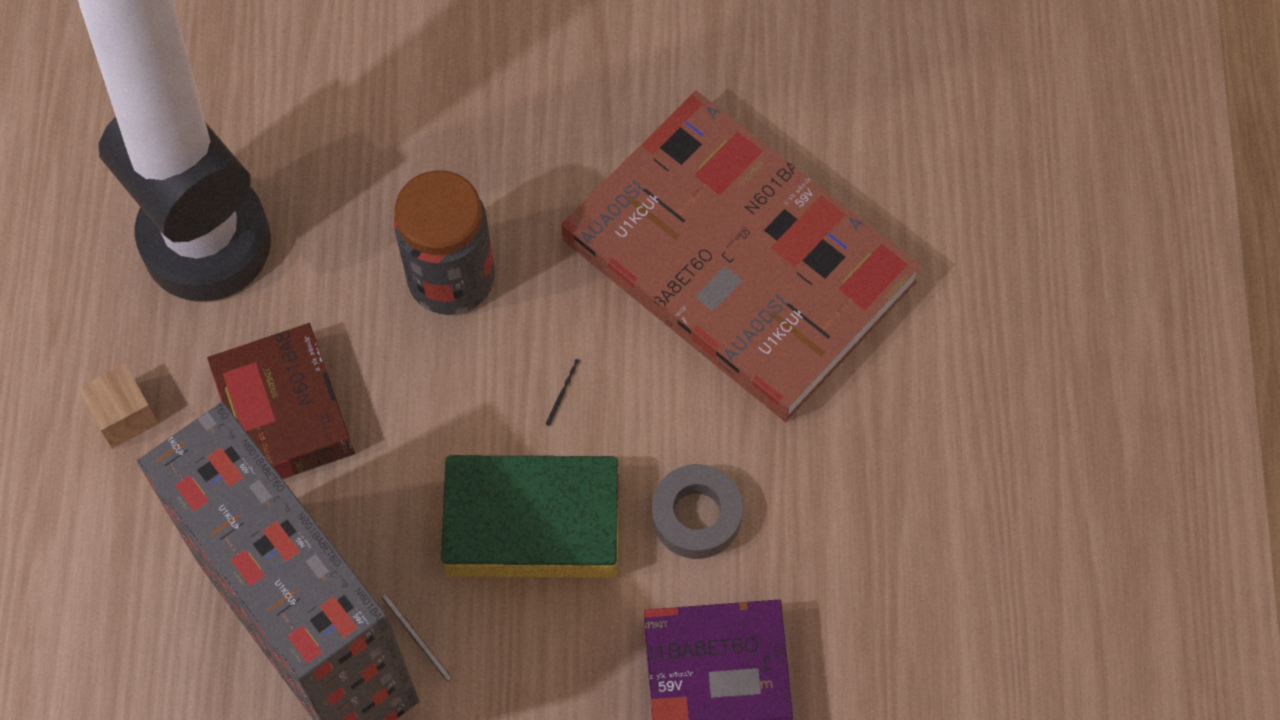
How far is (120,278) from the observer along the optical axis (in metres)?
1.64

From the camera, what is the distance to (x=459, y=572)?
1.55m

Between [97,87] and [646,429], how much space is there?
1.574 feet

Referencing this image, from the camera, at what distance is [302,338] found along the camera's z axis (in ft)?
5.22

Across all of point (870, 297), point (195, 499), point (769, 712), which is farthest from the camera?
point (870, 297)

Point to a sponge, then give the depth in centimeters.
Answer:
(530, 516), 153.8 centimeters

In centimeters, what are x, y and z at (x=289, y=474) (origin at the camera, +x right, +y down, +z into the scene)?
(-23.7, 7.7, 158.0)

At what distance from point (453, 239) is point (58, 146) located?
0.34m

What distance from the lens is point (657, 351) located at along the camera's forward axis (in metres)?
1.62

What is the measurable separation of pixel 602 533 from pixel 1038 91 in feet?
1.53

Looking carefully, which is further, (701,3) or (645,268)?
(701,3)

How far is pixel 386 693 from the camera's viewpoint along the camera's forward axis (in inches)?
57.47

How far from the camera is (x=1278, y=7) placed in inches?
98.59

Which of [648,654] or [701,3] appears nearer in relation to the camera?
[648,654]

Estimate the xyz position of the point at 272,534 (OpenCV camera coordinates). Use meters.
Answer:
(-0.213, 0.101, 1.359)

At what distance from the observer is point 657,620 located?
151.4cm

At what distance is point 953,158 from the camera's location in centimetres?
167.4

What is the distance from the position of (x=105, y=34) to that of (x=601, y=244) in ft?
1.33
